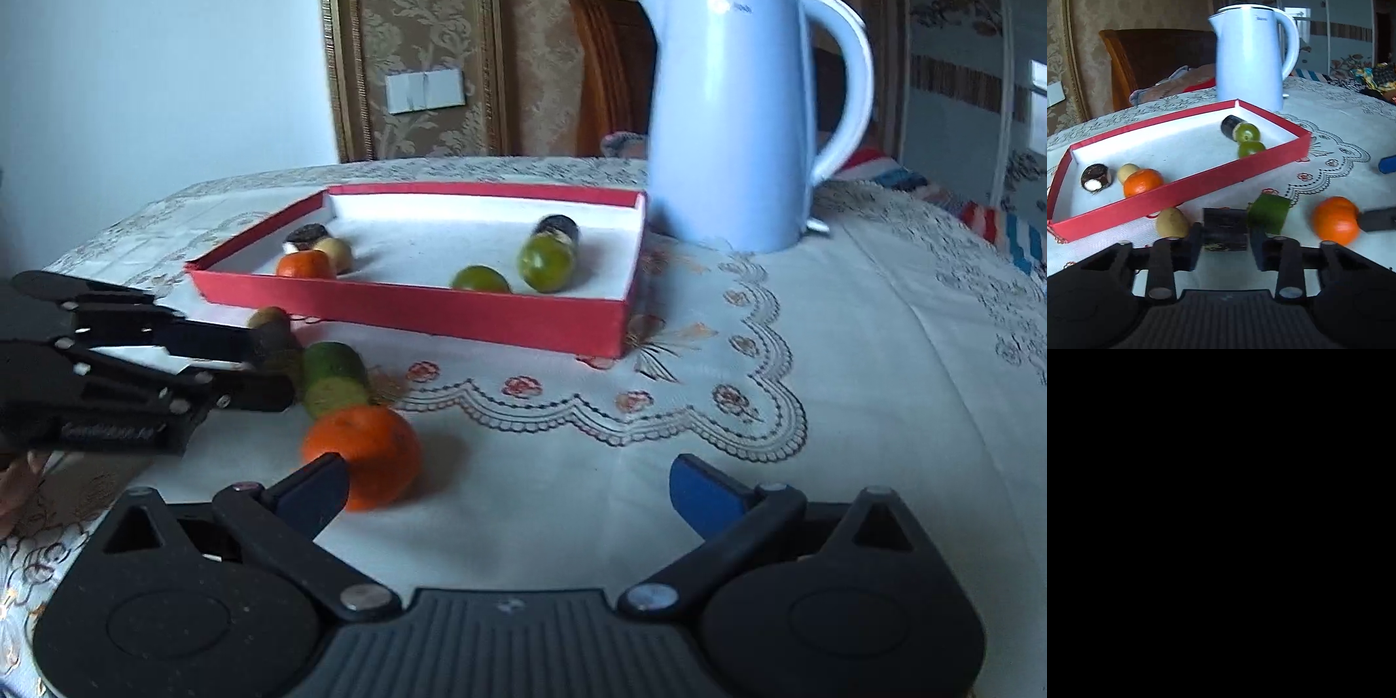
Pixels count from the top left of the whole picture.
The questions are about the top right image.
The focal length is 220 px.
Estimate the extra distance from the camera to the white kettle at pixel (1249, 56) compared with the yellowish fruit at pixel (1172, 223). Reply in plain English.
Answer:
The white kettle at pixel (1249, 56) sits deeper in the scene than the yellowish fruit at pixel (1172, 223), by 22.3 cm.
Estimate the extra distance from the camera to point (1132, 146) compared with the red tray at pixel (1169, 195). Reply in plain English.
Answer:
Point (1132, 146) sits deeper in the scene than the red tray at pixel (1169, 195), by 13.7 cm.
What distance separates the white kettle at pixel (1249, 56) from the red tray at pixel (1169, 195)? Reply in plain English.
Answer:
The 3D distance between the white kettle at pixel (1249, 56) and the red tray at pixel (1169, 195) comes to 32.7 cm.
Compute the norm of the vector from point (1395, 127) to the yellowish fruit at pixel (1172, 223). Reply in plain English.
Answer:
The straight-line distance between point (1395, 127) and the yellowish fruit at pixel (1172, 223) is 47.9 cm.
Tell me how far into the scene point (1395, 127) sits, measured from the camera. Reply in plain English.
Answer:
In this image, the depth of point (1395, 127) is roughly 36.5 cm.
Less than 20 cm from the camera: is that where point (1154, 128) is? True or false?
Answer:
False.
